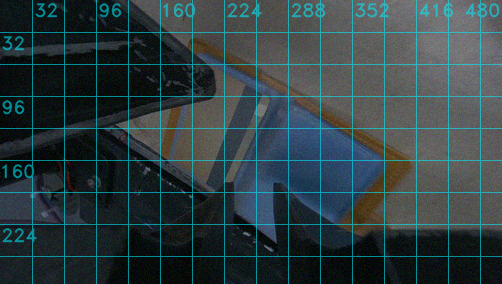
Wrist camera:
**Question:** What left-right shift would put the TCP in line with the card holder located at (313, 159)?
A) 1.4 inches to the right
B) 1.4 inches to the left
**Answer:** A) 1.4 inches to the right

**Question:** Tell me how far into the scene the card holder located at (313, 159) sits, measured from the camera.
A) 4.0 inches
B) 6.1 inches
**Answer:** B) 6.1 inches

